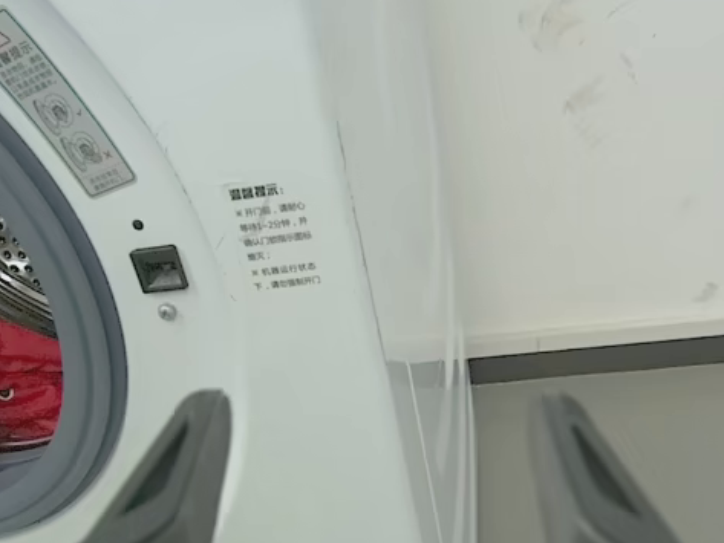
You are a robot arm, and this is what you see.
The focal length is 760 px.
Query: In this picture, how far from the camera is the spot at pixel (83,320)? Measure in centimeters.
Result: Its depth is about 37.4 centimeters.
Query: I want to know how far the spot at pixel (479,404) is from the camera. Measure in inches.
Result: It's about 40.3 inches away.
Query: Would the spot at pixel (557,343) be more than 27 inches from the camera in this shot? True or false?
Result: true
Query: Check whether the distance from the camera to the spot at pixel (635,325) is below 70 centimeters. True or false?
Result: false
